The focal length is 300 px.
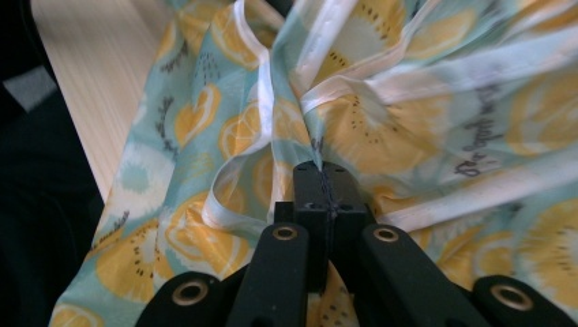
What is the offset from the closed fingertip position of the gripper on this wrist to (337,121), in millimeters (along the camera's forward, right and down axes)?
(40, 16, -28)

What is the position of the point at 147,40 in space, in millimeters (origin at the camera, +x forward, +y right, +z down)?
(262, -125, -110)

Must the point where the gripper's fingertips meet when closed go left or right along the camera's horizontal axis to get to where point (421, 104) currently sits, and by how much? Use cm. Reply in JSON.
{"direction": "right", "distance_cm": 6.2}

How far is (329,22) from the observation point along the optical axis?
0.437 feet

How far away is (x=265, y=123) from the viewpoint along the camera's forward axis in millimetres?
121

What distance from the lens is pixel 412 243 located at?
0.220ft

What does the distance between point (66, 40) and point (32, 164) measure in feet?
0.417

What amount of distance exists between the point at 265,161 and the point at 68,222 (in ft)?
0.811

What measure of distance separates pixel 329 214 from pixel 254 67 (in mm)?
92

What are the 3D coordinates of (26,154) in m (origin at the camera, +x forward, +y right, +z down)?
(0.299, -0.266, -0.009)

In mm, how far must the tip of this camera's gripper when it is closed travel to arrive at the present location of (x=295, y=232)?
43

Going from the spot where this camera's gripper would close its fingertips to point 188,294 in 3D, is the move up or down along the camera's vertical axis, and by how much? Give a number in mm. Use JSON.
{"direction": "down", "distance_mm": 19}

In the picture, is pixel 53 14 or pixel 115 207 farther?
pixel 53 14

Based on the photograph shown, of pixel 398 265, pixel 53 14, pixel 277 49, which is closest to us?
pixel 398 265

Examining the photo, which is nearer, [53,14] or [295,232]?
[295,232]

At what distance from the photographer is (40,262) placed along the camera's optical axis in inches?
9.81

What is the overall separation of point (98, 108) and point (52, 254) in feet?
0.449

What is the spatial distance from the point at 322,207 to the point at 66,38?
33.4 centimetres

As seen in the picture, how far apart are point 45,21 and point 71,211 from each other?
202 millimetres

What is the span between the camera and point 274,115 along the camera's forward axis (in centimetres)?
12.0

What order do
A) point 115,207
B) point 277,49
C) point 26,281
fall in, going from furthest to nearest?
point 26,281 → point 115,207 → point 277,49

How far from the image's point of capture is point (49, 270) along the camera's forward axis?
9.89 inches

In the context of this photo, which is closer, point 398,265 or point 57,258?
point 398,265

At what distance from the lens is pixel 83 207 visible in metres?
0.279

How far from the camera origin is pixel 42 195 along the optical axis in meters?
0.277

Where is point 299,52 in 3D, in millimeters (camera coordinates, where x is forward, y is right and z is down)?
(146, 5, -55)

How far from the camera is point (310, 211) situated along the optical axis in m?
0.077
